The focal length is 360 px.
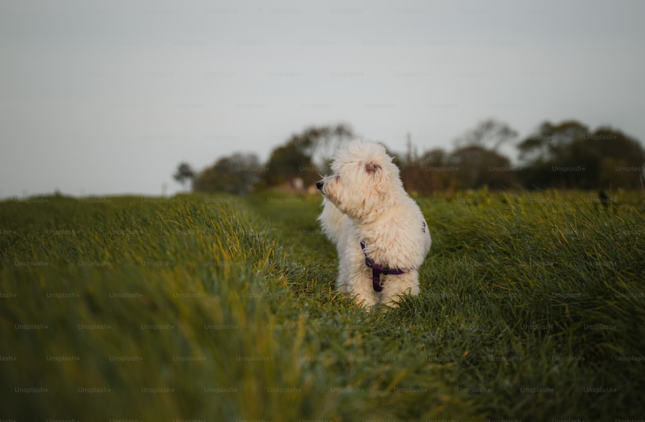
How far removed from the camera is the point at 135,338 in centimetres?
197

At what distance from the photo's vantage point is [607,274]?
333 centimetres

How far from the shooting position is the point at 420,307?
13.0ft

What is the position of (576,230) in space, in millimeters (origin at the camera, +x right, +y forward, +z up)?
(2967, 4199, -229)

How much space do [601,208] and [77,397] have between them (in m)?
5.45

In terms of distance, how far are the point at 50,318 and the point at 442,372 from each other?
8.74ft

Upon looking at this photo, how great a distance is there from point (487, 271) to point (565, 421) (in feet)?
7.56

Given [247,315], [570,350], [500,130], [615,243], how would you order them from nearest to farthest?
[247,315], [570,350], [615,243], [500,130]

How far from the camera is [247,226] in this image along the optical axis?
5109 mm

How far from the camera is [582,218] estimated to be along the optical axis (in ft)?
14.7

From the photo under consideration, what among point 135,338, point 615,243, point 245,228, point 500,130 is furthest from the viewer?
point 500,130

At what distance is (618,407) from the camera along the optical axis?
2.41 metres

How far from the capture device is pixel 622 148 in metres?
39.4

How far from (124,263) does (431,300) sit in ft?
10.2

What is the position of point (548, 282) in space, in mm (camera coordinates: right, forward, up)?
(2303, 3668, -726)

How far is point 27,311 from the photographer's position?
207cm

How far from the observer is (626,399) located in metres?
2.49

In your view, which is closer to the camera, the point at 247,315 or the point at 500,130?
the point at 247,315

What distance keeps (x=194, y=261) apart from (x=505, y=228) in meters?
4.26

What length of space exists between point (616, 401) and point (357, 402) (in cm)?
180

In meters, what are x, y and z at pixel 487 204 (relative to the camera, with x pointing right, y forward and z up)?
(3.24, 7.09, 0.13)

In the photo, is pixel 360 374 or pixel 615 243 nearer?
pixel 360 374

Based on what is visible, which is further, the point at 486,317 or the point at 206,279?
the point at 486,317
